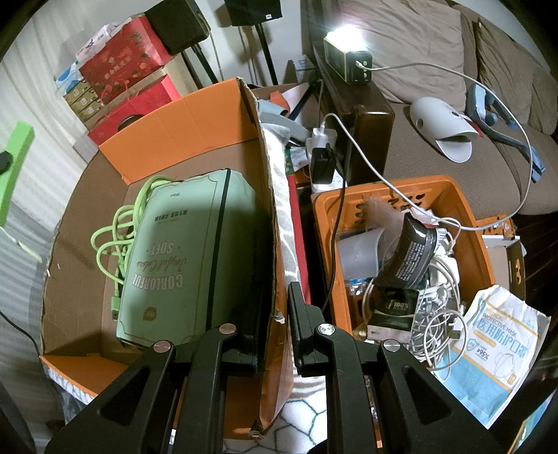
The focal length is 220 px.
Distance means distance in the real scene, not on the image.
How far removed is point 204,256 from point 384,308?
0.209 m

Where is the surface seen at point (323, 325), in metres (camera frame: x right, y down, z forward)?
(0.020, 0.037, 0.078)

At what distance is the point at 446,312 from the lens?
0.197m

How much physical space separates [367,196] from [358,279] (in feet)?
0.383

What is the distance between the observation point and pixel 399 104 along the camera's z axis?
20.36 inches

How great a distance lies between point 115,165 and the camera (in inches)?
10.15

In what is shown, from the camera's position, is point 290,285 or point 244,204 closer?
point 290,285

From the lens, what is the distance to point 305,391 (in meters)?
0.146

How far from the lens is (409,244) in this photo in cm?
20.8

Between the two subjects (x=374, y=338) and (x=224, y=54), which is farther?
(x=224, y=54)

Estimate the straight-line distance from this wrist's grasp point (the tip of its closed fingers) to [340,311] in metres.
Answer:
0.120

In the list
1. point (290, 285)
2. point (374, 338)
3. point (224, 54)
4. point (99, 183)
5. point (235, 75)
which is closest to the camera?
point (290, 285)

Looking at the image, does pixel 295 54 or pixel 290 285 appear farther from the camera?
pixel 295 54

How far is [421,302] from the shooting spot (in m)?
0.221

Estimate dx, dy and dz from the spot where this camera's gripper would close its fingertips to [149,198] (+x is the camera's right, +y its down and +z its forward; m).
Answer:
(-0.102, -0.064, 0.023)

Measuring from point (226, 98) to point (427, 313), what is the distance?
1.210 ft

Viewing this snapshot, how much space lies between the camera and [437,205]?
0.286m

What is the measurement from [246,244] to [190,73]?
0.912 m

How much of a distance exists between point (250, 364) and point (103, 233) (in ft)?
0.937

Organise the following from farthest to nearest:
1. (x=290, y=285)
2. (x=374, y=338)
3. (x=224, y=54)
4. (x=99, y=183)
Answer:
(x=224, y=54)
(x=99, y=183)
(x=374, y=338)
(x=290, y=285)

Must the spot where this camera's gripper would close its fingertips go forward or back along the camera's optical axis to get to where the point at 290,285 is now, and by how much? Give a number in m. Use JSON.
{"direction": "back", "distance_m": 0.029}

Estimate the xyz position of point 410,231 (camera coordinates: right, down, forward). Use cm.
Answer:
(15.2, -0.1, 20.5)

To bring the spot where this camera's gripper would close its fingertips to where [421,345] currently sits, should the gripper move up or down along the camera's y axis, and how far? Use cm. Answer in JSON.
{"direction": "down", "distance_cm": 10.2}

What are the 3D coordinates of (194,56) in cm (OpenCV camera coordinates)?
(-33.8, -74.6, 63.7)

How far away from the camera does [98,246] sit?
218 mm

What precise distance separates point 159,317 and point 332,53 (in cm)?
53.7

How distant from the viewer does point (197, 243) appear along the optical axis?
0.382 feet
